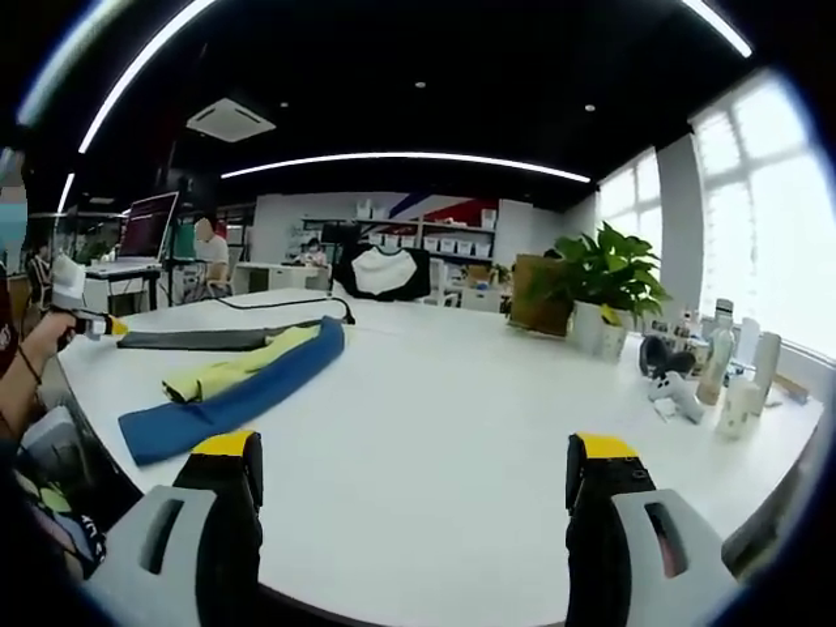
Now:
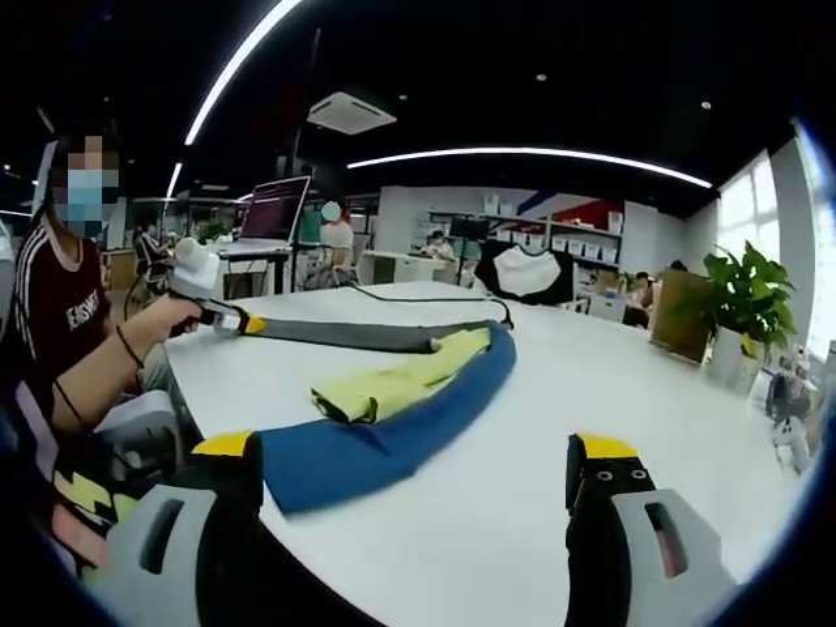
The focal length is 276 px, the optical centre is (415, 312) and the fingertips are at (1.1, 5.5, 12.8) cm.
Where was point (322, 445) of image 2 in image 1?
[167, 420]
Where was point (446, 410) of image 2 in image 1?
[262, 390]
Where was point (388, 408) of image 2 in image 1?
[212, 389]
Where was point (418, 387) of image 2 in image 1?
[241, 373]
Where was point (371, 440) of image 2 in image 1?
[200, 414]
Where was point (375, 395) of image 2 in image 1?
[201, 378]
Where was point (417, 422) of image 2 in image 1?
[238, 399]
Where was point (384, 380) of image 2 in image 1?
[216, 370]
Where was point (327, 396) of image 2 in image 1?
[171, 384]
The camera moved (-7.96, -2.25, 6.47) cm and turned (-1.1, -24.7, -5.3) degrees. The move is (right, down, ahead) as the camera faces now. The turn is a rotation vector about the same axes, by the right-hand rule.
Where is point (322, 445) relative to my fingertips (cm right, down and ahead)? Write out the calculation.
Same point in image 1: (167, 420)
Lens distortion: too large to triangulate
Depth ≈ 18.6 cm
Right of the camera ≈ -7.1 cm
Down from the camera ≈ 10.2 cm
Offset = (right, down, depth) - fingertips = (-7.1, 10.2, 18.6) - (1.1, 5.5, 12.8) = (-8.2, 4.7, 5.8) cm
Is that point where the fingertips would close? no
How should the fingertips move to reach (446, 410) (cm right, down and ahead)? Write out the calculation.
Same point in image 1: (262, 390)
Lens distortion: too large to triangulate
Depth ≈ 23.9 cm
Right of the camera ≈ 2.8 cm
Down from the camera ≈ 9.0 cm
Offset = (right, down, depth) - fingertips = (2.8, 9.0, 23.9) - (1.1, 5.5, 12.8) = (1.7, 3.5, 11.1) cm
Is that point where the fingertips would close? no
